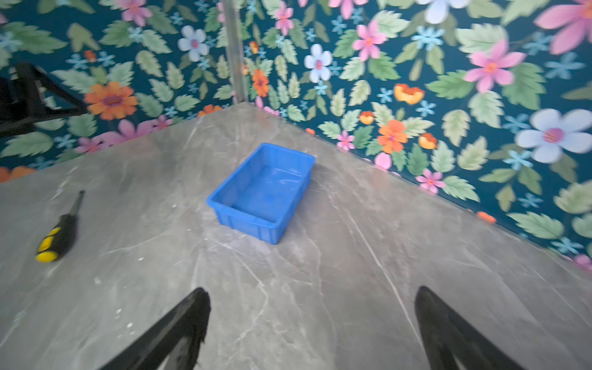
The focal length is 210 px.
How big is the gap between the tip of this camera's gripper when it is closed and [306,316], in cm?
23.0

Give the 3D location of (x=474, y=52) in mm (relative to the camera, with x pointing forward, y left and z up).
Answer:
(370, -297, 210)

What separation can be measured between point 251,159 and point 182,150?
238 mm

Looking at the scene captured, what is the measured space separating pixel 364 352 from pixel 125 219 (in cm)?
44.4

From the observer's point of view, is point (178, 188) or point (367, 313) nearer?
point (367, 313)

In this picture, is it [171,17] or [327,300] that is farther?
[171,17]

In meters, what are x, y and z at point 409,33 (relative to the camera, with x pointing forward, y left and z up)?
(0.416, -0.203, 0.272)

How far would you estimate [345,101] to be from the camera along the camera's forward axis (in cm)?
55.7

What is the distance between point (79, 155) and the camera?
1.779 ft

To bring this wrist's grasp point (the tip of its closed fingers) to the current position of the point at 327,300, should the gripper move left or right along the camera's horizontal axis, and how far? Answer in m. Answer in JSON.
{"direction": "right", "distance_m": 0.030}

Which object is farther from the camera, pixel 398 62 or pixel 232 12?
pixel 232 12

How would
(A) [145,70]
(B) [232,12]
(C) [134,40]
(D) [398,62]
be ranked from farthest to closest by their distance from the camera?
1. (B) [232,12]
2. (A) [145,70]
3. (C) [134,40]
4. (D) [398,62]

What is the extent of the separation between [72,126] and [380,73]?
2.468ft

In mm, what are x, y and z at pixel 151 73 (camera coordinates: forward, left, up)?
(589, 442, 279)

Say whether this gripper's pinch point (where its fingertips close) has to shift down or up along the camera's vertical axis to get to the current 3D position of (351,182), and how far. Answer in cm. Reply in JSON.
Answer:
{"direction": "up", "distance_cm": 4.1}

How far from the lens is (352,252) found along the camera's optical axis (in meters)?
0.36

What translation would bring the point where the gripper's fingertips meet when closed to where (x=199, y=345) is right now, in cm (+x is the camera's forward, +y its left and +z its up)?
(-0.3, 4.6, -1.8)

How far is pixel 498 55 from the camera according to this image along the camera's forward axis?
0.35 meters

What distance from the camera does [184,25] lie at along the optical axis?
0.60 m

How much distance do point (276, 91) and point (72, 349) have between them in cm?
67.4

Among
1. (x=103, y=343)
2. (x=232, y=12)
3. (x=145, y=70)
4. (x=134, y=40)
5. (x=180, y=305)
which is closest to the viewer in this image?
(x=180, y=305)

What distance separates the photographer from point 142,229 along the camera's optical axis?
1.209 feet

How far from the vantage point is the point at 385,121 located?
510 mm

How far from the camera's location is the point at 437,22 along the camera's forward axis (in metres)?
0.38

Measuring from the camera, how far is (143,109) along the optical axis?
1.982 ft

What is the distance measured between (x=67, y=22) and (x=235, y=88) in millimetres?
424

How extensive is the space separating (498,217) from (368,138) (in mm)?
322
